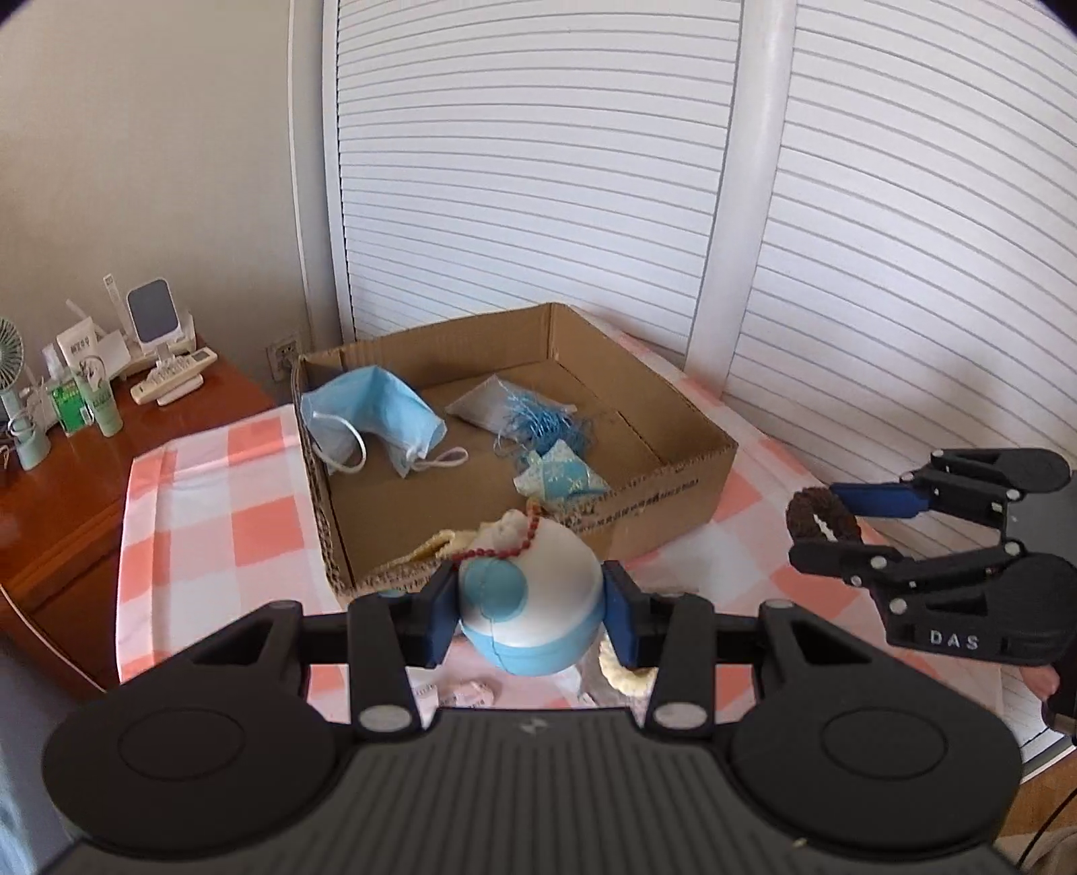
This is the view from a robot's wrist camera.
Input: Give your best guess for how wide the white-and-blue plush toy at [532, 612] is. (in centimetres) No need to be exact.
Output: 4
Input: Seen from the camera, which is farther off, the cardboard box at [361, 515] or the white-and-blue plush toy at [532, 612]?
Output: cardboard box
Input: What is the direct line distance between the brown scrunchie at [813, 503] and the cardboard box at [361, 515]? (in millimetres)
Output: 281
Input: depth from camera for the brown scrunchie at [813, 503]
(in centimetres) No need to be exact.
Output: 22
